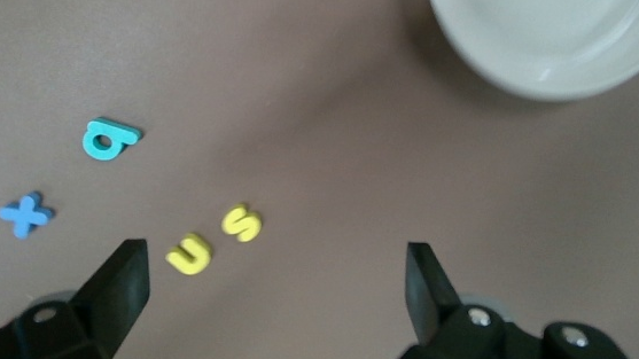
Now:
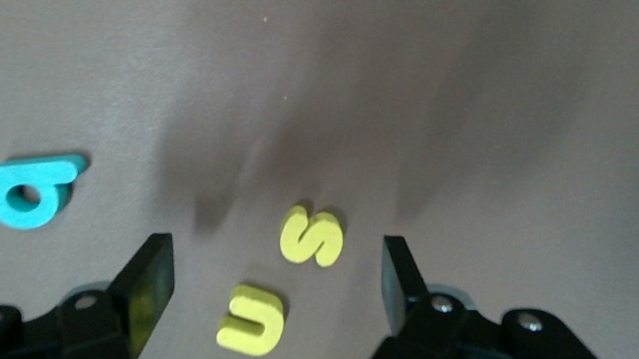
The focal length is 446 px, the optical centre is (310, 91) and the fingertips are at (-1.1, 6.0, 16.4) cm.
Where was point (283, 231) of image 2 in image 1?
[227, 215]
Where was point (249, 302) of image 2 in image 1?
[193, 244]
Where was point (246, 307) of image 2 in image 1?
[190, 246]
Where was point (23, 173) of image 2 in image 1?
[108, 130]
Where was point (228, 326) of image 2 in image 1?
[175, 252]
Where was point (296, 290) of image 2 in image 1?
[221, 248]
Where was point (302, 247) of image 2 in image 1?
[234, 226]
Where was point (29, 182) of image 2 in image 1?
[108, 136]
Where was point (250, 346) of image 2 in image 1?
[184, 267]
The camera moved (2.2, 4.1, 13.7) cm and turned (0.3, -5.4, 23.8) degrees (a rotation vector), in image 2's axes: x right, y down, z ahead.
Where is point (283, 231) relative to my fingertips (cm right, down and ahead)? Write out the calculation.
In image 1: (227, 215)
Lens distortion: small
With the camera's turn undone = (227, 215) rotated by (-0.3, 5.4, -23.8) degrees = (326, 231)
Shift in x = 326 - 283 = 43 px
Pixels from centre = 326 - 310 = 16 px
Depth = (focal length * move right - pixels from centre * move ahead) / shift = (446 * 2.2 - 16 * 13.7) / 43 = (981.2 - 219.2) / 43 = 762 / 43 = 17.7 cm
Right of the camera = (x - centre x) * depth / focal length = (283 - 310) * 17.7 / 446 = -1.1 cm
Down from the camera = (y - centre y) * depth / focal length = (231 - 91) * 17.7 / 446 = 5.6 cm
From the fingertips = (right, down, depth) - fingertips = (-1.1, 5.6, 17.7) - (-1.1, 6.0, 16.4) = (0.0, -0.4, 1.3) cm
If I closed now, would that point be between the fingertips? maybe
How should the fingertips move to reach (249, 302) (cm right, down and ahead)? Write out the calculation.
In image 1: (193, 244)
Lens distortion: small
With the camera's turn undone = (193, 244) rotated by (-0.3, 5.4, -23.8) degrees = (306, 270)
Shift in x = 306 - 249 = 57 px
Pixels from centre = 306 - 310 = -4 px
Depth = (focal length * move right - pixels from centre * move ahead) / shift = (446 * 2.2 - (-4) * 13.7) / 57 = (981.2 - (-54.8)) / 57 = 1036 / 57 = 18.2 cm
Right of the camera = (x - centre x) * depth / focal length = (249 - 310) * 18.2 / 446 = -2.5 cm
Down from the camera = (y - centre y) * depth / focal length = (302 - 91) * 18.2 / 446 = 8.6 cm
From the fingertips = (right, down, depth) - fingertips = (-2.5, 8.6, 18.2) - (-1.1, 6.0, 16.4) = (-1.4, 2.6, 1.8) cm
If I closed now, would that point be between the fingertips? no
